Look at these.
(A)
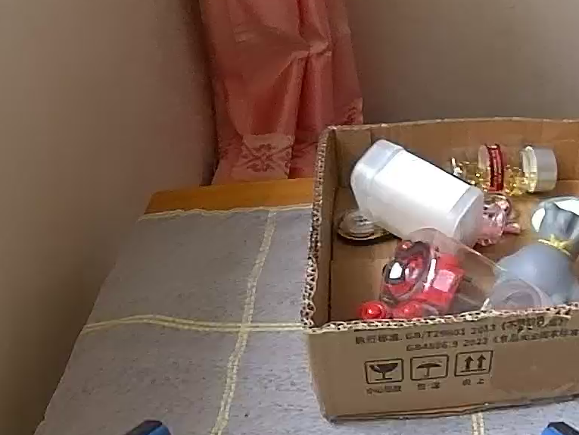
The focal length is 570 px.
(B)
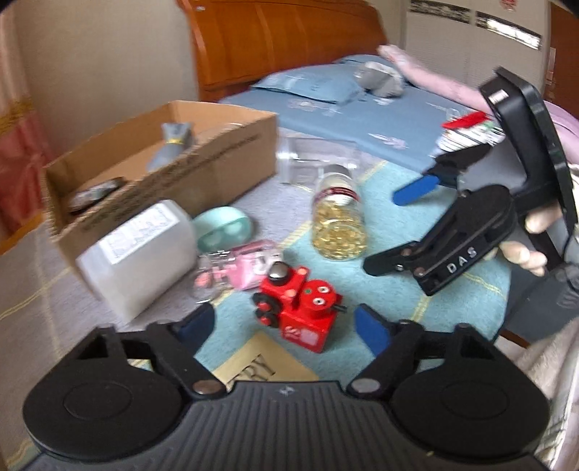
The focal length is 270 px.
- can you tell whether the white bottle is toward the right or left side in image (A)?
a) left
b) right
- b)
